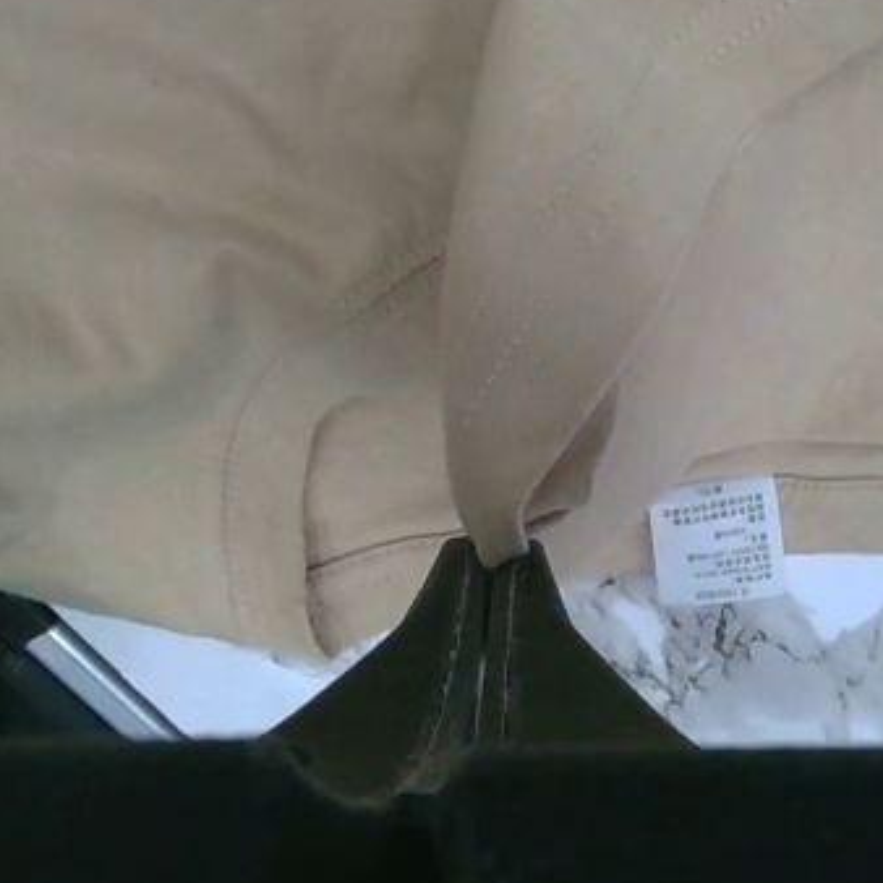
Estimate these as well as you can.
- Between the fabric at pixel 233,199 and the image centre, which has the larger pixel x-coordinate, the centre or the object?
- The centre.
- If air were blown at the fabric at pixel 233,199 from the outside inward toward the photo's middle, which way would the fabric at pixel 233,199 be pushed, left or right?
- Right.
